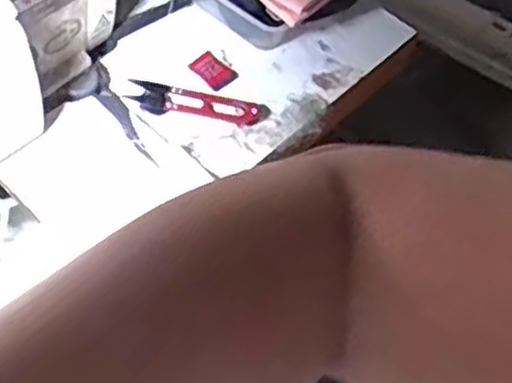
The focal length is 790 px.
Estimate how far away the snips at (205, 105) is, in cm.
58.6
